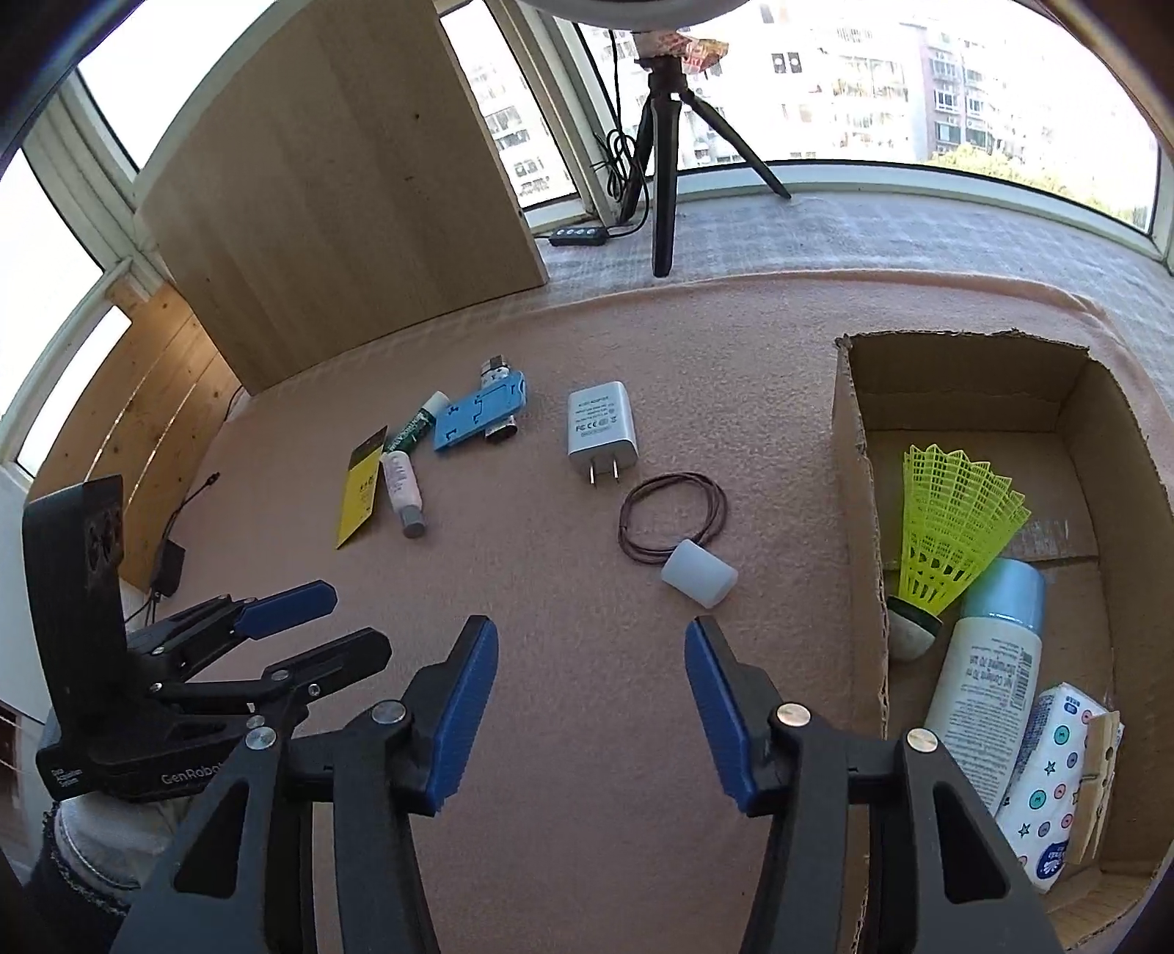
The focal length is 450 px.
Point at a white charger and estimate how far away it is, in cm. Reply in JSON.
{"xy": [600, 431], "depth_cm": 24.0}
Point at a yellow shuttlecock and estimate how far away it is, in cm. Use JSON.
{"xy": [947, 536], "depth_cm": 13.1}
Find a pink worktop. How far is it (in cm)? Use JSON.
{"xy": [588, 734], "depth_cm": 18.6}
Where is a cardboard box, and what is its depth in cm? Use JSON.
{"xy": [859, 470], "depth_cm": 14.3}
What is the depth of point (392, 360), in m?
0.422
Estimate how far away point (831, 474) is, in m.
0.206
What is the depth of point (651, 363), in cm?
28.5
